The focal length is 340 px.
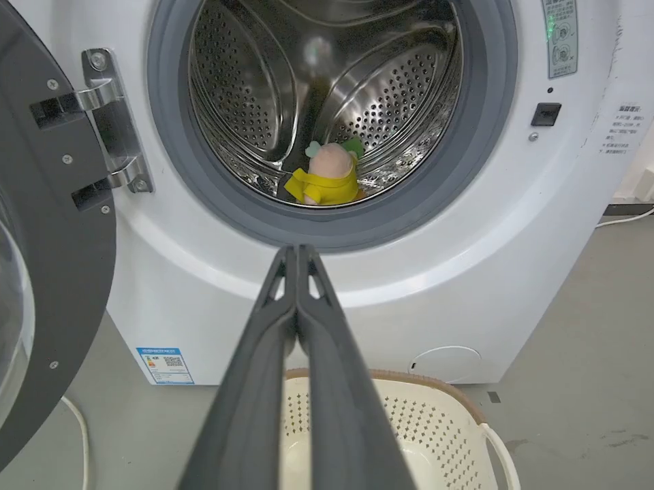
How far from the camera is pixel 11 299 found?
21.6cm

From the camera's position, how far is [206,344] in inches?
19.48

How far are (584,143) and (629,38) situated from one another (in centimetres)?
9.1

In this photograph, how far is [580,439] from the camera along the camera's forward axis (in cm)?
55.4

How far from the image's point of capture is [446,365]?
0.550 metres

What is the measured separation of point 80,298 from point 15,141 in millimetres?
152

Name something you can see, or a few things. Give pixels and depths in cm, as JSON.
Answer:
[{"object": "doll", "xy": [329, 179], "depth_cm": 51.1}]

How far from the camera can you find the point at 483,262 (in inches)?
16.13

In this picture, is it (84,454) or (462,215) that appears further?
(84,454)

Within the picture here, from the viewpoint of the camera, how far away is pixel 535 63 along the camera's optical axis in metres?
0.296

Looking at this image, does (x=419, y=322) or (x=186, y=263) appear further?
(x=419, y=322)

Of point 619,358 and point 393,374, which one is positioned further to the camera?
point 619,358

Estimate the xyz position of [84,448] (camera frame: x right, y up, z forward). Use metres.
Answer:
(-0.397, -0.334, 0.507)

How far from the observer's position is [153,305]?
43.8 centimetres

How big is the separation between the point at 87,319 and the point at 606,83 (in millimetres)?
531

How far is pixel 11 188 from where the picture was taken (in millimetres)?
222

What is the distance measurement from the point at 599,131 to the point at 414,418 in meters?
0.425

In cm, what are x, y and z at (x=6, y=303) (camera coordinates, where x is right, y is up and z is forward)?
(-23.6, -4.4, 22.2)
